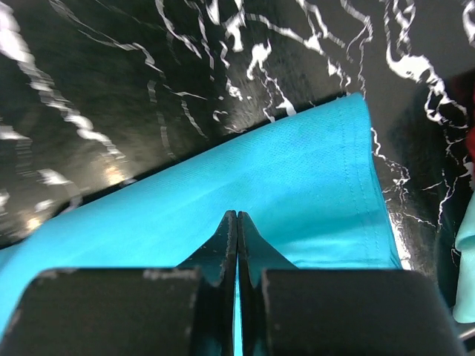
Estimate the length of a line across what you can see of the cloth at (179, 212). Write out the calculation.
Physical span ≈ 23.1 cm
Opposite edges: (30, 237), (378, 181)
Span in pixels = √((378 - 30)² + (237 - 181)²) = 352 px
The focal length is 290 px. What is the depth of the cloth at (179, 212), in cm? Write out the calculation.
Depth = focal length · physical span / span in pixels = 290 · 23.1 / 352 = 19.0 cm
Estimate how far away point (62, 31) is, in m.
0.156
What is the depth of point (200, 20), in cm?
16.4
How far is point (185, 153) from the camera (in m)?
0.188
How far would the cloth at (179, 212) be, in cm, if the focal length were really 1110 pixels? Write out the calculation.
Depth = focal length · physical span / span in pixels = 1110 · 23.1 / 352 = 72.8 cm
